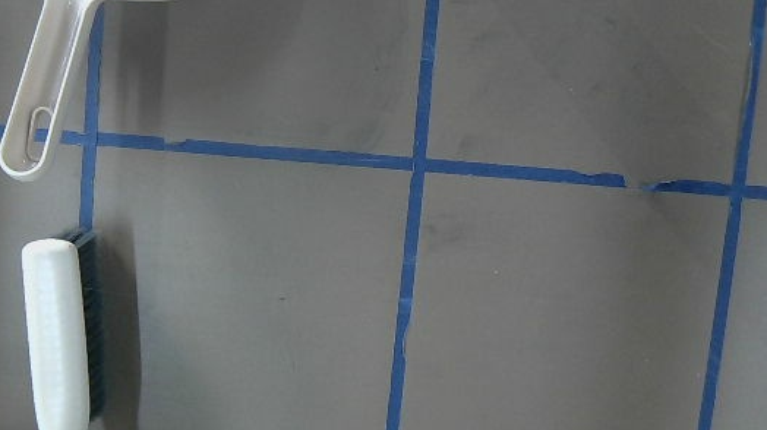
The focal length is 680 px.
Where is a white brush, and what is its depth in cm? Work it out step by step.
Location: (50, 261)
Endpoints: (34, 395), (88, 392)
Size in pixels = sqrt((88 - 34)^2 + (395 - 392)^2) = 54 px
True size: about 3.6 cm
Depth = focal length * true size / size in pixels = 680 * 3.6 / 54 = 45.3 cm
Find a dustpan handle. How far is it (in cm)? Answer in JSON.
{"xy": [60, 41], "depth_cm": 43.2}
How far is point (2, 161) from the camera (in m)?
0.408
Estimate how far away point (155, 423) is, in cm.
52.1
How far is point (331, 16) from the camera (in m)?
0.492
